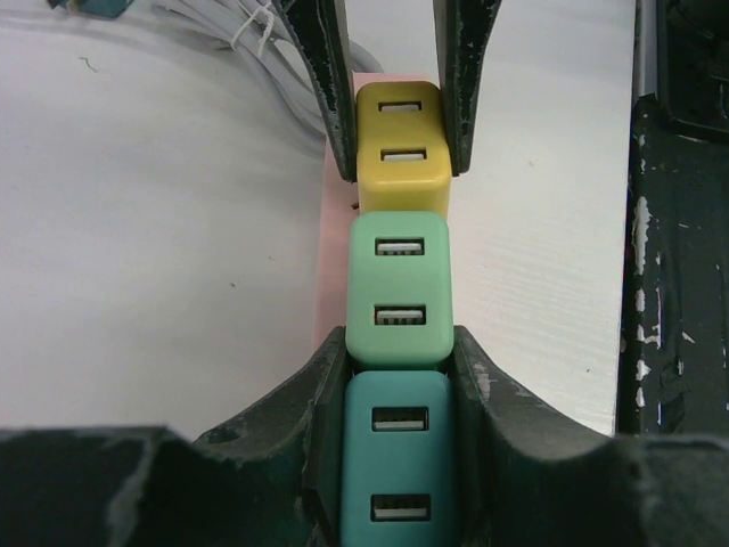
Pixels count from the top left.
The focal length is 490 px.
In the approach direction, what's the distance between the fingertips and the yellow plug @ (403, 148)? 0.031 meters.
